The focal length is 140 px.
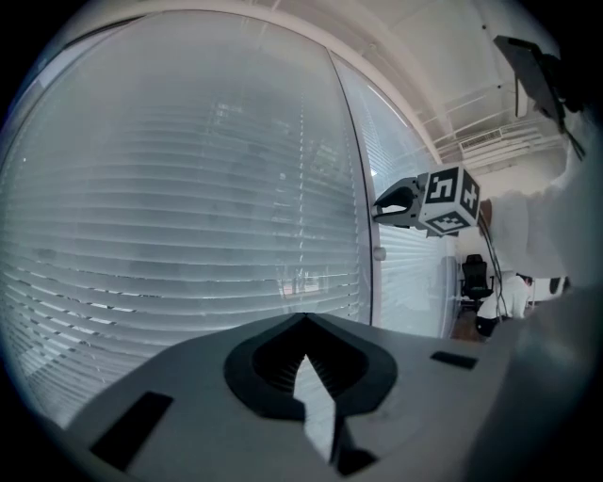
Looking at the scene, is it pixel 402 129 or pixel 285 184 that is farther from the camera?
pixel 402 129

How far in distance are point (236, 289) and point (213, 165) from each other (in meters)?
0.197

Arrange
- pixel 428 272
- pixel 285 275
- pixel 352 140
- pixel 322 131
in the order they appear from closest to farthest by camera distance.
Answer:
pixel 285 275, pixel 322 131, pixel 352 140, pixel 428 272

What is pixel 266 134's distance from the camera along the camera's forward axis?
23.7 centimetres

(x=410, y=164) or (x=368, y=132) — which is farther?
(x=410, y=164)

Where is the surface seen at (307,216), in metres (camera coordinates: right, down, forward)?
(0.008, -0.048, 0.264)

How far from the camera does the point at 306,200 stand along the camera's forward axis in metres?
0.266

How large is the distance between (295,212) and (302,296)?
151 mm

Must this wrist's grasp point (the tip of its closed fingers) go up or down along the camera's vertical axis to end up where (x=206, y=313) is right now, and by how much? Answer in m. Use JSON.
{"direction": "down", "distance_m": 0.050}

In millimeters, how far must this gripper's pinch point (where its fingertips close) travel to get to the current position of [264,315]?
135

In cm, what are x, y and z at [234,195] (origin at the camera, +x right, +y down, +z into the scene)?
(-10.7, -7.2, 20.2)

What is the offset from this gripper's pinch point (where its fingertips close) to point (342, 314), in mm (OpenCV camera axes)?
(77, 106, 171)

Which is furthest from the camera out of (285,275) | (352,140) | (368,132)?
(368,132)

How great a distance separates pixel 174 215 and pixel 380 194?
0.499 metres

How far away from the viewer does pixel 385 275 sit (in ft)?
1.224

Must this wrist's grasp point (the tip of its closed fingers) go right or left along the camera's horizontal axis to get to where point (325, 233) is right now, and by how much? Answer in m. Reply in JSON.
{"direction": "right", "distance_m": 0.036}

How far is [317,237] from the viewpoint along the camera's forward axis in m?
0.269

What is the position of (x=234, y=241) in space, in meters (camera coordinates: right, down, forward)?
(-0.102, 0.000, 0.197)

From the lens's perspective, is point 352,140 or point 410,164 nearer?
point 352,140

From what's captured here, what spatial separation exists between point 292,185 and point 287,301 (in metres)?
0.208

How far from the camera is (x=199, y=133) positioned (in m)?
0.175

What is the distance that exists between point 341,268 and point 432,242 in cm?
82.4

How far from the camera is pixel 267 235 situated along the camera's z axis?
22.3cm

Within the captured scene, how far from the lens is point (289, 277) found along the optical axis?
0.234m

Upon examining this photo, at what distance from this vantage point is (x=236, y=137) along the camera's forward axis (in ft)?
0.685

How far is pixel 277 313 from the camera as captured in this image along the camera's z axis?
0.217 meters

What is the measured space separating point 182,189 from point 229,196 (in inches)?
2.85
